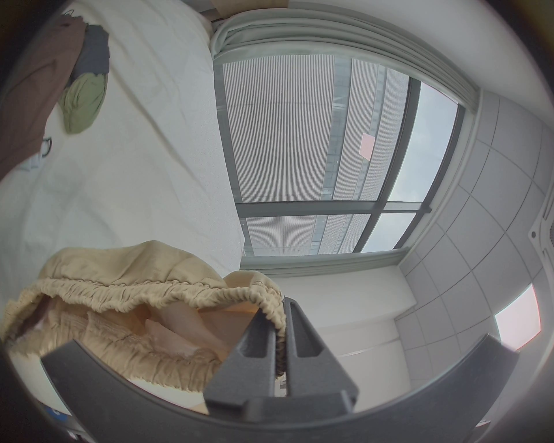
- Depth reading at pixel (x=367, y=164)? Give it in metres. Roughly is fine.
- 1.3 metres
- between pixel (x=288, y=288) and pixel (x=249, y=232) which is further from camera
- pixel (x=288, y=288)
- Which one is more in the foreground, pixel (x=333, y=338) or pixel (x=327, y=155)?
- pixel (x=327, y=155)
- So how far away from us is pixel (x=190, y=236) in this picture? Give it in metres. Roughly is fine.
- 0.6 metres
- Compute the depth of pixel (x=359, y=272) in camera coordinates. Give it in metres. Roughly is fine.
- 2.2 metres
